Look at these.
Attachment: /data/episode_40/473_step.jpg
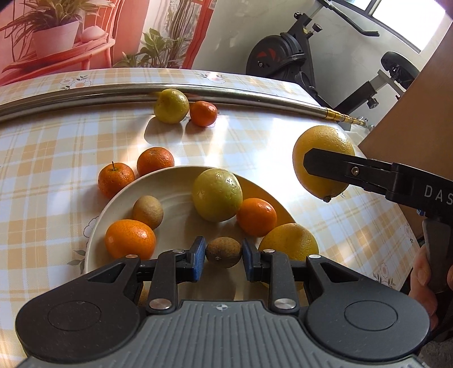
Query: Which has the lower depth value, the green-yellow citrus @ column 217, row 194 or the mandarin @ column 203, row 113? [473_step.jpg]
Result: The green-yellow citrus.
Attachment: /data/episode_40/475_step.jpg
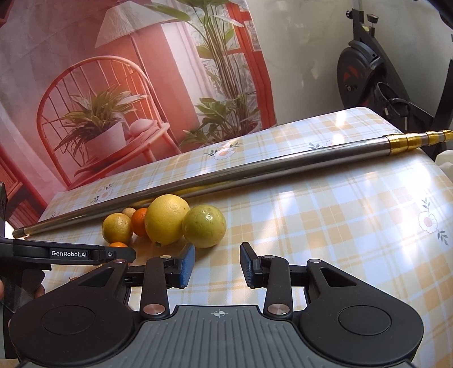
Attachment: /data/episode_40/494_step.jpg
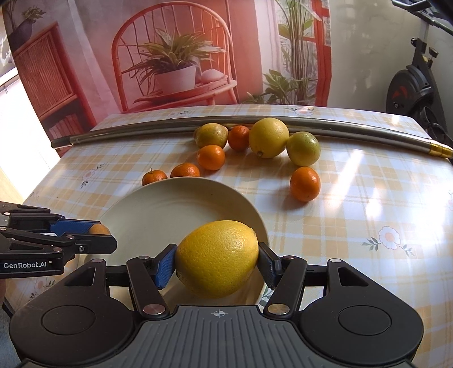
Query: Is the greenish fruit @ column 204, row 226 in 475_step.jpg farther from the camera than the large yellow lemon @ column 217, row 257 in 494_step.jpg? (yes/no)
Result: Yes.
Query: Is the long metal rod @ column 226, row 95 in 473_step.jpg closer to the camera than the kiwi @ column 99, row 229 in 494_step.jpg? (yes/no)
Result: No.
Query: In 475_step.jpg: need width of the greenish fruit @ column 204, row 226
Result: About 0.047 metres.
